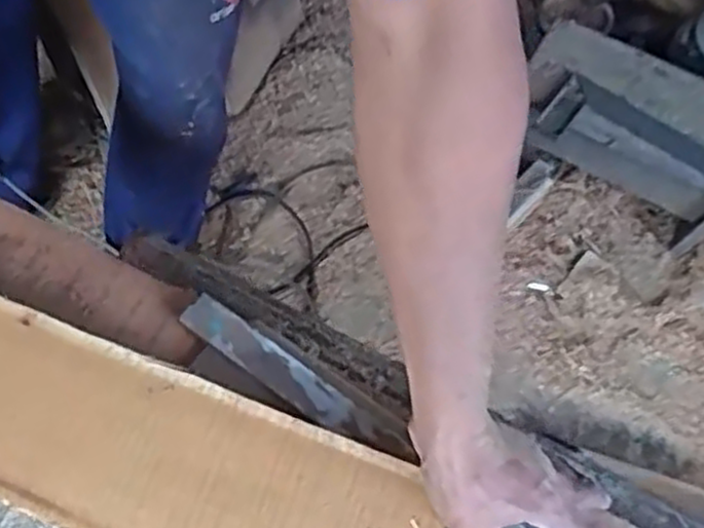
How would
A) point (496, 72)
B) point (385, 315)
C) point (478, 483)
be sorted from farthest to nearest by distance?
point (385, 315) → point (478, 483) → point (496, 72)

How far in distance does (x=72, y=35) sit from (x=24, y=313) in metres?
0.69

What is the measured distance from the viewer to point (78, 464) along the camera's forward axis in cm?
48.2

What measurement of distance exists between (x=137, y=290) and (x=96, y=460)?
0.15 m

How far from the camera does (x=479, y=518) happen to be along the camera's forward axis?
46.3 centimetres

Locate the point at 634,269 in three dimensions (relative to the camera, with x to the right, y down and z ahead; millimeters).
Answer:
(444, 14, 1331)

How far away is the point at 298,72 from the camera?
4.598 feet

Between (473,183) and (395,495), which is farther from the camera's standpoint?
(395,495)

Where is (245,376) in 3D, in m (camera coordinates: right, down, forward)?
(-0.079, 0.082, 0.538)

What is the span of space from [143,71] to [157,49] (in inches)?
1.20

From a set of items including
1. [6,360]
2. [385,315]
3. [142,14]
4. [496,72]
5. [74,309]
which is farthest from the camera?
[385,315]

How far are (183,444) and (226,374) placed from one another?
0.06 m

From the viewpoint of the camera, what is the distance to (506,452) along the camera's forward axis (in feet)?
1.54

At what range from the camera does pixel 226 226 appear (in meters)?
1.20

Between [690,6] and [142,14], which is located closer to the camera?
[142,14]

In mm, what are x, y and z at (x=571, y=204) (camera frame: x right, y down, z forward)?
(349, -93, 1343)

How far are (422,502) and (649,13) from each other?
52.41 inches

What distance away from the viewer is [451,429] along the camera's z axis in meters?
0.45

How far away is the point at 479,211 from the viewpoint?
0.40 metres

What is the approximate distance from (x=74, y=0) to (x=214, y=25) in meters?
0.50

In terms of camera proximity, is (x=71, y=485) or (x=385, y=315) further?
(x=385, y=315)

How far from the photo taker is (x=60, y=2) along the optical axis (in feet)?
3.43

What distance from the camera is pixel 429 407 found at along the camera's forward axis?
45.4 cm
